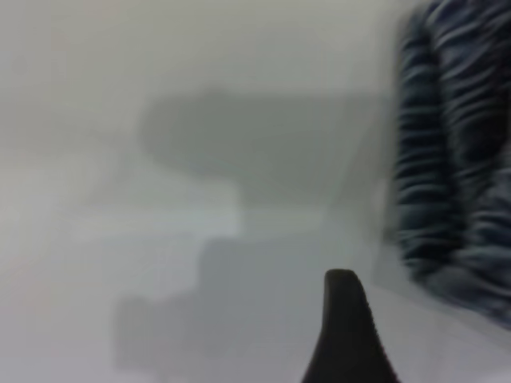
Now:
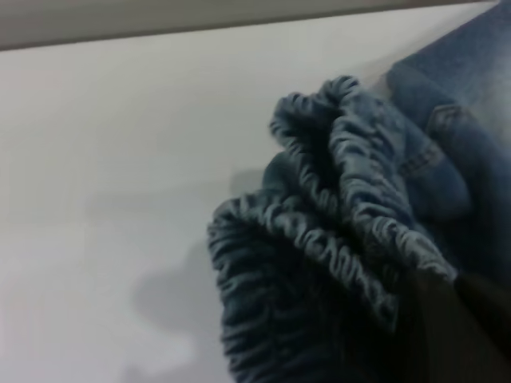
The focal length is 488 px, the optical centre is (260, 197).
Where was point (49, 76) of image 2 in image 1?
out of view
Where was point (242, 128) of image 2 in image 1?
out of view
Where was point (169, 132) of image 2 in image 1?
out of view
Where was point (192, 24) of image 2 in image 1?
out of view
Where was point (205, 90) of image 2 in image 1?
out of view
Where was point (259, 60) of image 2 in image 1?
out of view
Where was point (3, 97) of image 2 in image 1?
out of view
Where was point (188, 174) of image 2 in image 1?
out of view
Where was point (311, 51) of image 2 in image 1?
out of view
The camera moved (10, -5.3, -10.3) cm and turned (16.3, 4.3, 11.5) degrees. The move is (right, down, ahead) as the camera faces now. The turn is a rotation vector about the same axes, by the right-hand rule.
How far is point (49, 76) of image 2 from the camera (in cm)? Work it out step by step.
In image 1: out of view, so can't triangulate
Depth ≈ 32.7 cm
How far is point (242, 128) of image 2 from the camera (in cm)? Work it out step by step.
In image 1: out of view, so can't triangulate
Depth ≈ 33.0 cm
